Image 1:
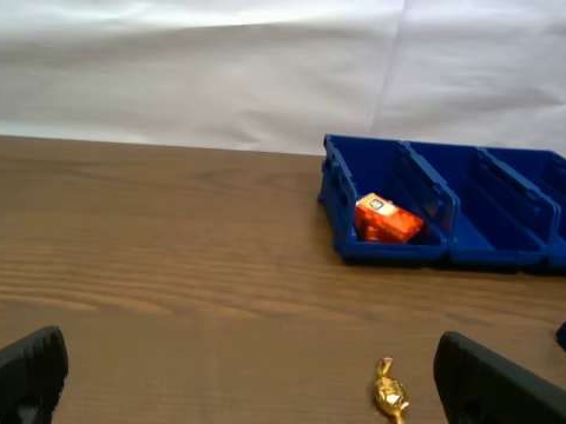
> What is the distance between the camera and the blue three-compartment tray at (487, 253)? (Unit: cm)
Around 39.2 centimetres.
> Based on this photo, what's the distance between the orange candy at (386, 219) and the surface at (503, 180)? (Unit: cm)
Around 15.2 centimetres.
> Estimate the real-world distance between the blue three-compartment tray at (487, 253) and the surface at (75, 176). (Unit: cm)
Around 48.2 centimetres.
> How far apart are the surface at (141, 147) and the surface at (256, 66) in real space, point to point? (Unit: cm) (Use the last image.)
Around 21.4 centimetres.
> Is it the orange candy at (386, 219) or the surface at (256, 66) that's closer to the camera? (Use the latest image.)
The orange candy at (386, 219).
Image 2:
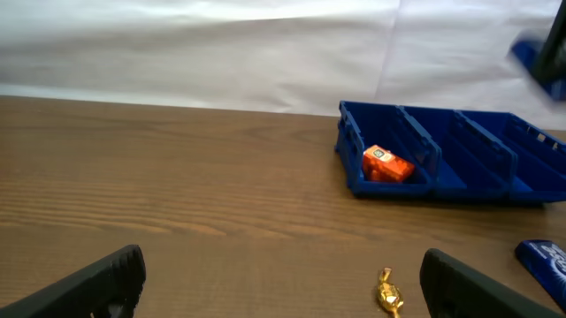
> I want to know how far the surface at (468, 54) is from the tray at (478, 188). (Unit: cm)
Around 30.2 centimetres.
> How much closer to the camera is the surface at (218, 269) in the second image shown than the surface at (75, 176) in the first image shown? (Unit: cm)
19.1 centimetres.
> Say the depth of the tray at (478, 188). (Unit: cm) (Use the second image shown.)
Around 36.9 centimetres.
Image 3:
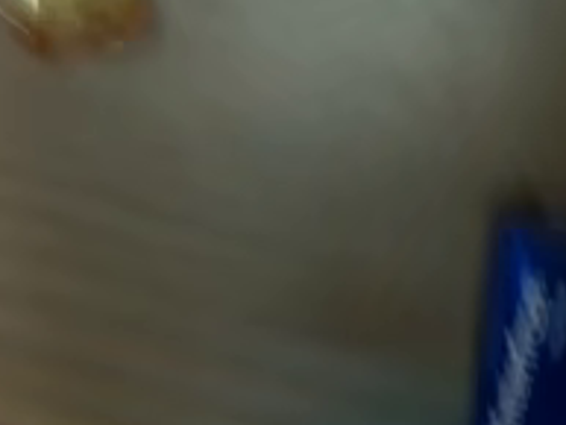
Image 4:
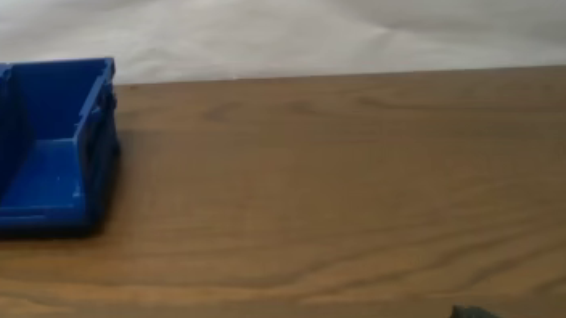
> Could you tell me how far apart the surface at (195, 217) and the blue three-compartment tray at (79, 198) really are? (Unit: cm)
Around 8.9 centimetres.
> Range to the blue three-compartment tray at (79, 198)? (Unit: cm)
Around 33.6 centimetres.
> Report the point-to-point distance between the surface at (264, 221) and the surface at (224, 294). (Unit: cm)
Around 7.7 centimetres.
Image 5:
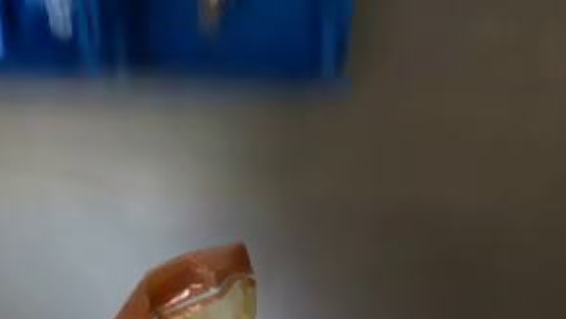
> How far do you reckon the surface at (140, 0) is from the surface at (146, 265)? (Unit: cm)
Around 12.6 centimetres.
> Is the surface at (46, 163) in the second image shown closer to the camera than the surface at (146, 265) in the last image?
No.
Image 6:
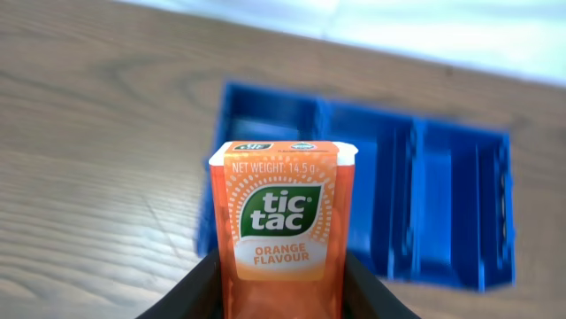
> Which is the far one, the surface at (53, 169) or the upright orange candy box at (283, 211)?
The surface at (53, 169).
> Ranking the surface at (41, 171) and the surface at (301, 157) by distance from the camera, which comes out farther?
The surface at (41, 171).
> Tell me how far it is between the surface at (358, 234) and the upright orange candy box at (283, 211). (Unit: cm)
Around 27.8 centimetres.
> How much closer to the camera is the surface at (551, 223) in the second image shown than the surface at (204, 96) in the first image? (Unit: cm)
17.2 centimetres.
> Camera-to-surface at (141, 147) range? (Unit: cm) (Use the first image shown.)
Around 57.2 centimetres.
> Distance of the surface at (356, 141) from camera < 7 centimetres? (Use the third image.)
No.
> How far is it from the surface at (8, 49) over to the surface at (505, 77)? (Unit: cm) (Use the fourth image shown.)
Around 54.5 centimetres.
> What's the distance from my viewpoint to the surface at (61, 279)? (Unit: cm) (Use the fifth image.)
Around 29.9 centimetres.
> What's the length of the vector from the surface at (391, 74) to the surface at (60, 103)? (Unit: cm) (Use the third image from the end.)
Around 36.1 centimetres.
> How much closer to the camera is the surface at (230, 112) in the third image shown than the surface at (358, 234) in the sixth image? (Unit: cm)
19.3 centimetres.
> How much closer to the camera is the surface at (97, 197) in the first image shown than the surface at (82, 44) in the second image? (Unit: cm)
9.3 centimetres.
